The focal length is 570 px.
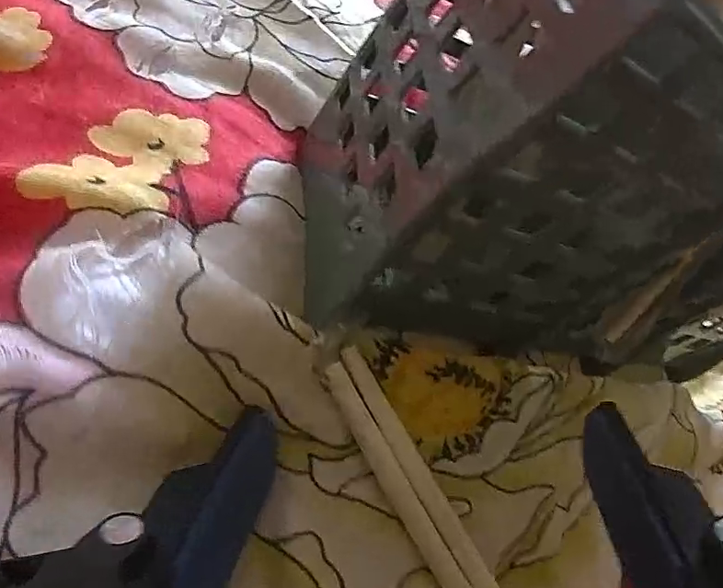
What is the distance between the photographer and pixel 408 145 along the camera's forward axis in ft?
0.347

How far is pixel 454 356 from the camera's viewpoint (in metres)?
0.135

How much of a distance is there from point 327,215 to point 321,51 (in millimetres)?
69

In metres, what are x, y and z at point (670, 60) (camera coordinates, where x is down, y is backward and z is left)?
(-0.032, -0.065, -0.042)

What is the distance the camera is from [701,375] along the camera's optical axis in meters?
0.202

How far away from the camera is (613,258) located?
0.115 m

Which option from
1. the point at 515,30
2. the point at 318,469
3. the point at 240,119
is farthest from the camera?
the point at 240,119

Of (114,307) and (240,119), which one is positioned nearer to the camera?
(114,307)

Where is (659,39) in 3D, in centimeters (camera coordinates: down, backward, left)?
(-3.3, -6.1, -3.8)

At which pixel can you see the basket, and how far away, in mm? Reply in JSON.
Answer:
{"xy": [569, 140], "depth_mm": 80}

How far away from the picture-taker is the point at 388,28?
12.5cm

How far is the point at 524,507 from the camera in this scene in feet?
0.434

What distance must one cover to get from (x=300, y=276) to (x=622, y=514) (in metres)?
0.086

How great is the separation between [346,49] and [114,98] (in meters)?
0.081

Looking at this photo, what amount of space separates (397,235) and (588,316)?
6.9cm

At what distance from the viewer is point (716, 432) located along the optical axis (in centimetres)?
18.1

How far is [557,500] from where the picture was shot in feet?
0.450

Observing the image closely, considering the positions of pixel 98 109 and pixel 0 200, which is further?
pixel 98 109
